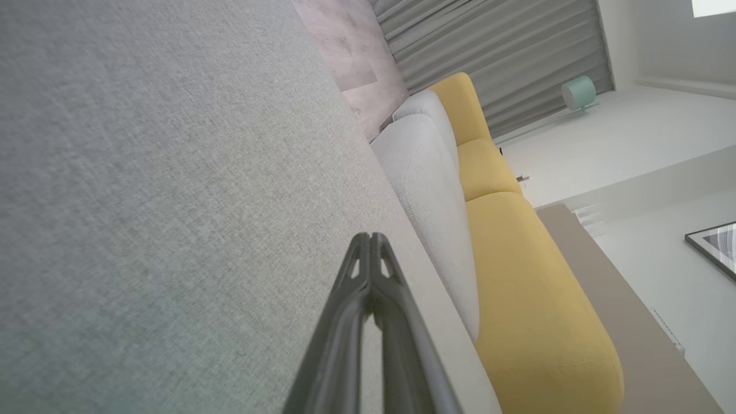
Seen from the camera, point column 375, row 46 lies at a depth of 2.55 metres.
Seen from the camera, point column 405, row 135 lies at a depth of 1.06 metres.
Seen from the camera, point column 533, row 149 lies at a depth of 2.68 metres.
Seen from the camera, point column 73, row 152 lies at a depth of 0.10 metres.
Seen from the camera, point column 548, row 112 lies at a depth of 3.27 metres.
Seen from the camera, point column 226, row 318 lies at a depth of 0.13 metres.
